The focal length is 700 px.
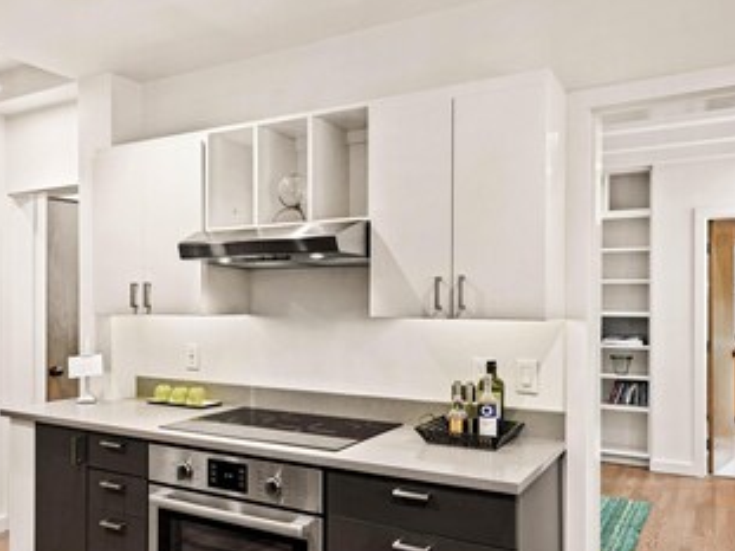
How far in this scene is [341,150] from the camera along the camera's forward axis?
3009mm

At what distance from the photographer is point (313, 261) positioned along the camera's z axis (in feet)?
9.34

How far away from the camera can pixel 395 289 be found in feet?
8.50

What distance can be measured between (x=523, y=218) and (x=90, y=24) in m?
1.99

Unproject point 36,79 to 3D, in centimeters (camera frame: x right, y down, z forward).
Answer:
(-187, -110, 387)

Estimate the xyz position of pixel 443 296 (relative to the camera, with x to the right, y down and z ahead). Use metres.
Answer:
(0.26, 0.08, 2.50)

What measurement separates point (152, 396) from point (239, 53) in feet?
5.81

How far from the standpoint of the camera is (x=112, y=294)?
3.33m

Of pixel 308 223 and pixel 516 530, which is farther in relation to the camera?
pixel 308 223

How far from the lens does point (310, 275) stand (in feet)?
10.4

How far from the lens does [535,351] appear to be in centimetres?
264

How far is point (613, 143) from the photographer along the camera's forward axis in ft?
17.6

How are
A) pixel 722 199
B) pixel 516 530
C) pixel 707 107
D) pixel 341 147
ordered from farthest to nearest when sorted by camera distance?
pixel 722 199 → pixel 341 147 → pixel 707 107 → pixel 516 530

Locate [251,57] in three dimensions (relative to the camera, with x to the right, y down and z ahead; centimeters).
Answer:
(-56, -103, 333)

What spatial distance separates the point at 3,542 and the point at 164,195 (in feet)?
8.27

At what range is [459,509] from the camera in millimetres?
2050

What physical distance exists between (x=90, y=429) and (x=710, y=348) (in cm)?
499

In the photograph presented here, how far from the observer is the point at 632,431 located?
6213 millimetres

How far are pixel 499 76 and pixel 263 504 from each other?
178 centimetres

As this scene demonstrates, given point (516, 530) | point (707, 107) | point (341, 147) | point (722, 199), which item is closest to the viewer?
point (516, 530)

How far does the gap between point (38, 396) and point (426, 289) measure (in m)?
3.02

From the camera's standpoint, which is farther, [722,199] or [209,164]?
[722,199]

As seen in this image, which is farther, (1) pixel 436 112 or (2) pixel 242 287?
(2) pixel 242 287
